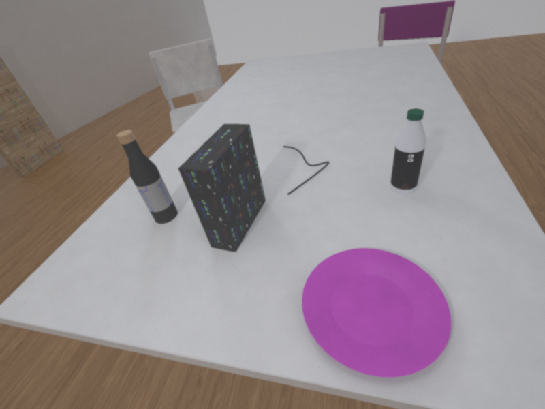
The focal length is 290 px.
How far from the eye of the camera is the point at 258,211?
0.700 m

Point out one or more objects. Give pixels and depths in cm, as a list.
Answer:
- plate (376,312): 46.7 cm
- bottle (148,180): 64.9 cm
- box (225,185): 54.5 cm

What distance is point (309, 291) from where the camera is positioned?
19.68 inches

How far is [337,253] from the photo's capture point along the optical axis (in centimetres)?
54.9

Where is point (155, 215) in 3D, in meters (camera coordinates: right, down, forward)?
(-0.283, 0.026, 0.709)

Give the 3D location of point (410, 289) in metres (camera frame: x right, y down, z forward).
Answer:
(0.229, 0.141, 0.485)

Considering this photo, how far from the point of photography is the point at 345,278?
0.523 metres

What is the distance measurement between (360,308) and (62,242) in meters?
2.069

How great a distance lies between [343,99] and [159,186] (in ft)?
2.656

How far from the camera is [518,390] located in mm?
366

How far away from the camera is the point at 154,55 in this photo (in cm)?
191.6

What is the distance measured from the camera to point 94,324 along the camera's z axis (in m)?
0.534

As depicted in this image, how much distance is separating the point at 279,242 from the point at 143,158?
1.137 ft

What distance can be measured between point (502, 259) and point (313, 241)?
1.090 feet

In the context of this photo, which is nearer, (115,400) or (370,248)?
(370,248)

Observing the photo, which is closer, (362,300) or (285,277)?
(362,300)

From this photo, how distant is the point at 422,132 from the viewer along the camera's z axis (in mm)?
588

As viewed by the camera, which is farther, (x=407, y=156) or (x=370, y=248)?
(x=407, y=156)
